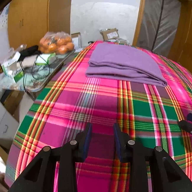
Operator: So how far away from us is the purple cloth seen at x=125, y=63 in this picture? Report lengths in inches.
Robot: Roughly 7.9 inches
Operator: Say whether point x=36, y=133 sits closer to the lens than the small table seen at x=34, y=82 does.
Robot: Yep
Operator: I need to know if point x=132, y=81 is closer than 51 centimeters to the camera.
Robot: Yep
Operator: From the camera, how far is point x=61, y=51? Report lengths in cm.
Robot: Roughly 62.8 centimeters
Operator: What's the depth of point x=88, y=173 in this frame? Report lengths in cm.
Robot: Roughly 8.2 centimeters
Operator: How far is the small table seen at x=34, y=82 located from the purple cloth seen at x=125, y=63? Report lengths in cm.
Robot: Roughly 44.3 centimeters
